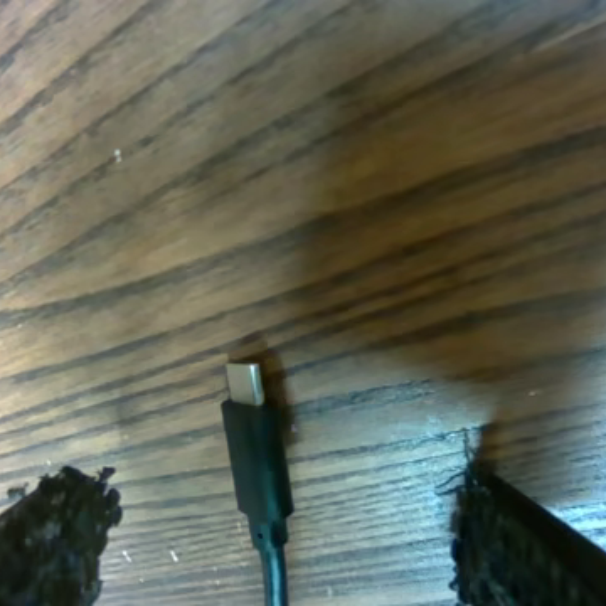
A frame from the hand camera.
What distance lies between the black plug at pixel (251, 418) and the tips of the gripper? Around 1.6 cm
